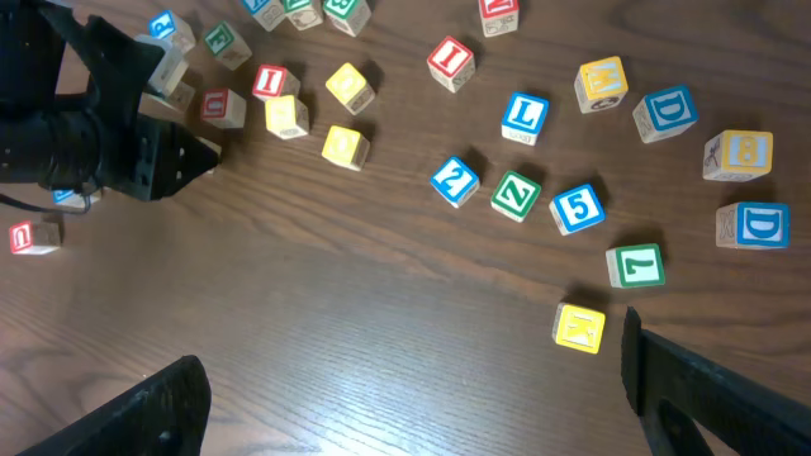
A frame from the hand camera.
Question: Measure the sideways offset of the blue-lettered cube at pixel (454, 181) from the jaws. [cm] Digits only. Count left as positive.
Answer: -4.2

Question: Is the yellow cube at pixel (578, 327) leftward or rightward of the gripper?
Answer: right

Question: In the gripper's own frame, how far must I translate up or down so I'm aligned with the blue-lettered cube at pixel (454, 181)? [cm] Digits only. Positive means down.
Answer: 3.6

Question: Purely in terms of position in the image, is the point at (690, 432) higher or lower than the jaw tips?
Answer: lower

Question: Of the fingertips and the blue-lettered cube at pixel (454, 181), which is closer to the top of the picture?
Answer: the blue-lettered cube at pixel (454, 181)

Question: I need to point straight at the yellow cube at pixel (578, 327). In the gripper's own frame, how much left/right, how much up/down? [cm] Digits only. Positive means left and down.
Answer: (-13.0, 12.4)

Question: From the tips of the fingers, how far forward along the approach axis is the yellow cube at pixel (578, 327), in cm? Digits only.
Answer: 17.4

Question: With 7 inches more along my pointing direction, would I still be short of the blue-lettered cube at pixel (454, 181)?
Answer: yes

